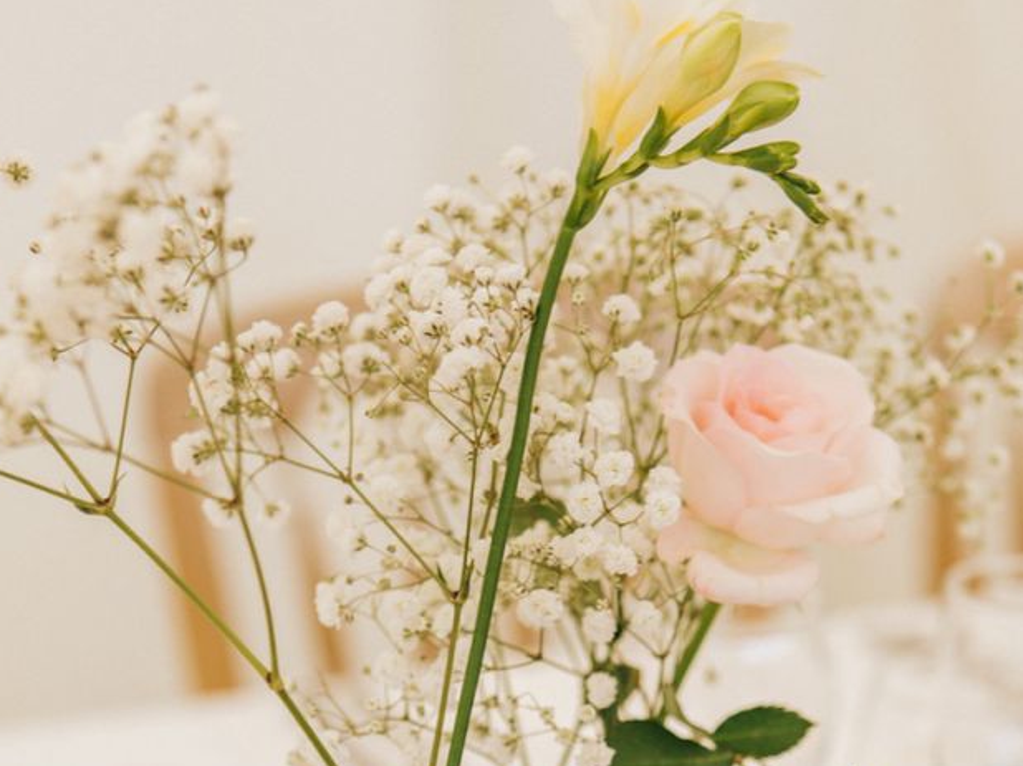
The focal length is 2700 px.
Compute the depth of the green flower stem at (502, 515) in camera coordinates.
about 68.3 centimetres
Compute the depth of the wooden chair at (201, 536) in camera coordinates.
about 147.9 centimetres
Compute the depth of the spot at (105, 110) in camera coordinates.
about 188.2 centimetres
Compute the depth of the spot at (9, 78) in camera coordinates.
about 184.8 centimetres
